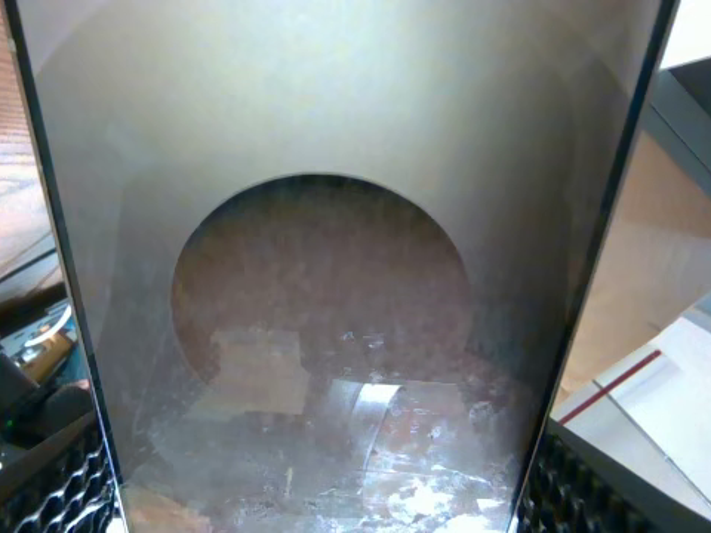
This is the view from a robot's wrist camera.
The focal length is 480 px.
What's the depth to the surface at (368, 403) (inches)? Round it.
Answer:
Roughly 3 in
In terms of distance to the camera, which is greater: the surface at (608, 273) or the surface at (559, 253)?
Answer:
The surface at (608, 273)
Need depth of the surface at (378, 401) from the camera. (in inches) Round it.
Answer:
Roughly 3 in
